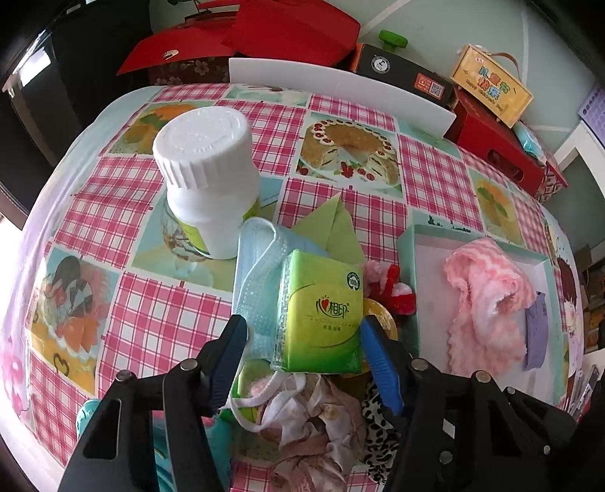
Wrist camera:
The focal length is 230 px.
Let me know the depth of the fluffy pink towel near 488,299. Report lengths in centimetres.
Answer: 13.7 centimetres, roughly.
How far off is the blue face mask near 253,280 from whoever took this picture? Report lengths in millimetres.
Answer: It's roughly 125 millimetres from the lens.
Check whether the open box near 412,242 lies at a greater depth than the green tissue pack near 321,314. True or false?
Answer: True.
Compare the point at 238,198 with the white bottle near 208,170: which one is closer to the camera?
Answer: The white bottle near 208,170, I think.
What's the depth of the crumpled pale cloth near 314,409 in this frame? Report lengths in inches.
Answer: Depth: 4.0 inches.
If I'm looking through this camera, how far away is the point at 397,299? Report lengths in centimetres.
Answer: The camera is 14.2 centimetres from the point at 397,299.
